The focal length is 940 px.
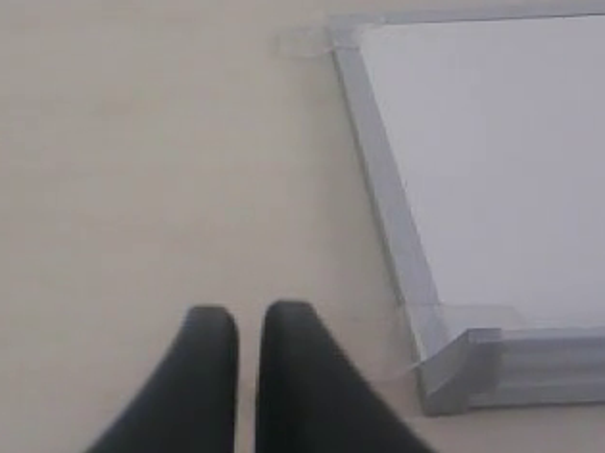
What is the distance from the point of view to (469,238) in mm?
418

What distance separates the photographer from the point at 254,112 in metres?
0.505

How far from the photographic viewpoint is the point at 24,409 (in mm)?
345

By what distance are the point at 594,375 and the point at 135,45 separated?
0.339m

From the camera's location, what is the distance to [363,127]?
0.490 metres

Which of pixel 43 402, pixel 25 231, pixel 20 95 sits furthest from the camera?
pixel 20 95

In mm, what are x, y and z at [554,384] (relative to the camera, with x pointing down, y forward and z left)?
(56, 348, -89)

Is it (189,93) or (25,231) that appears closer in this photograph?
(25,231)

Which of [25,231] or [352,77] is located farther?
[352,77]

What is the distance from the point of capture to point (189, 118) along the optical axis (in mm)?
501

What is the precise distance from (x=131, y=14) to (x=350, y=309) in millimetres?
304

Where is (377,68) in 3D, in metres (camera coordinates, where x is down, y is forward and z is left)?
(-0.091, 0.540, -0.043)

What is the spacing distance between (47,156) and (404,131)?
0.601ft

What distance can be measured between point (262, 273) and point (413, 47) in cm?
21.8

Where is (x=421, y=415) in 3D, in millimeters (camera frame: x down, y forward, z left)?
(67, 345, -42)

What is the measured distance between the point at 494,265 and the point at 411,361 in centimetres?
6.6

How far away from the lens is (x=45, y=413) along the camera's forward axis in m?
0.344

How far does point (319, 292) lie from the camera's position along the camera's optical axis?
0.395m

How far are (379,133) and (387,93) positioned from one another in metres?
0.042

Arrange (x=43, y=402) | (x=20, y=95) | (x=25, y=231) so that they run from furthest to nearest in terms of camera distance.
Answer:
(x=20, y=95) → (x=25, y=231) → (x=43, y=402)

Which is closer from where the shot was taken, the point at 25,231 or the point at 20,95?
the point at 25,231

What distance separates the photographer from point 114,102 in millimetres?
514

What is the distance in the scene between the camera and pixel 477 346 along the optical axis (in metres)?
0.333
